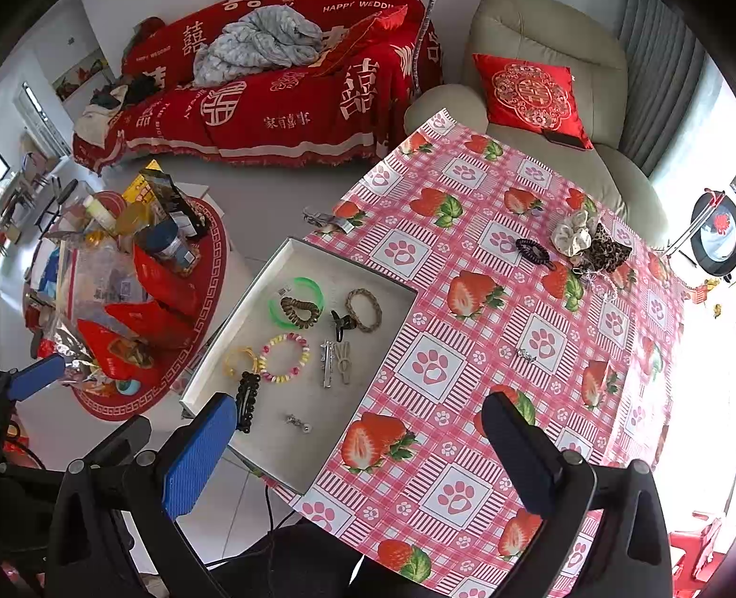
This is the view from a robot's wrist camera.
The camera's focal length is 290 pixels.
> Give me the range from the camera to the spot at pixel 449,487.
0.296 metres
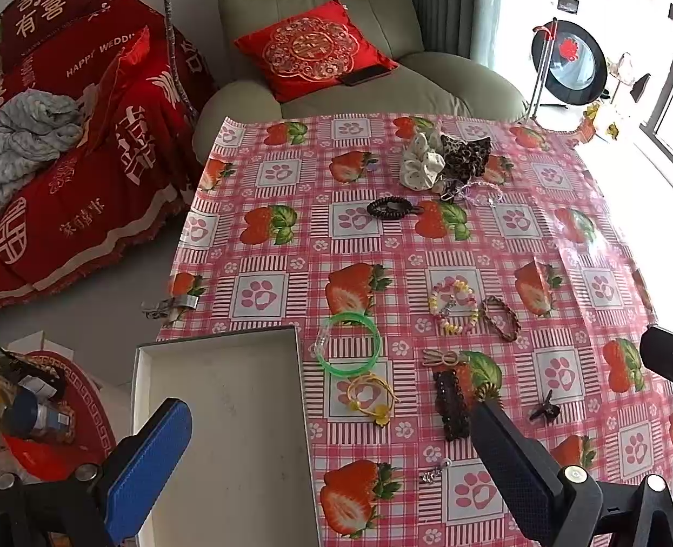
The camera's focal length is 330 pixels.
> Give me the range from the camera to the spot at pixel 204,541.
0.255 metres
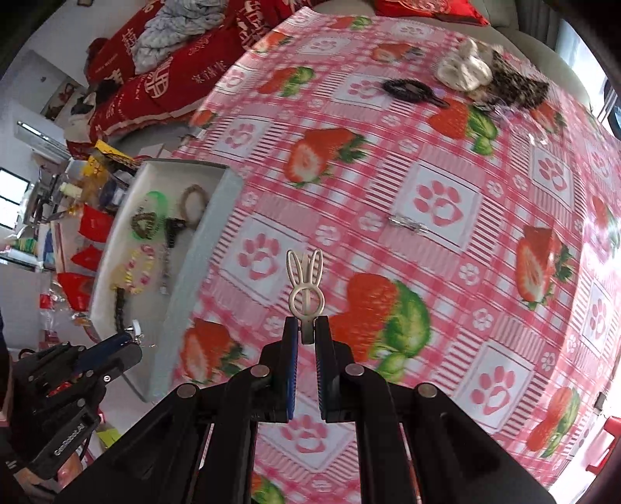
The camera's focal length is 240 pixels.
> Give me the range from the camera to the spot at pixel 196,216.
0.261 metres
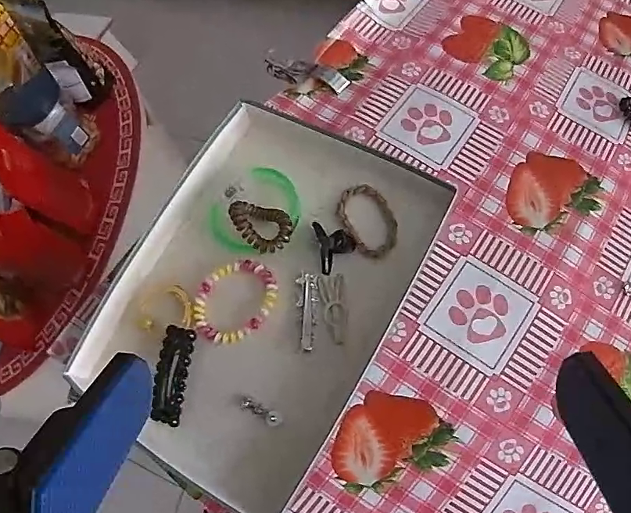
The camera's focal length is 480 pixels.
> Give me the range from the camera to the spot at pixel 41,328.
0.638 metres
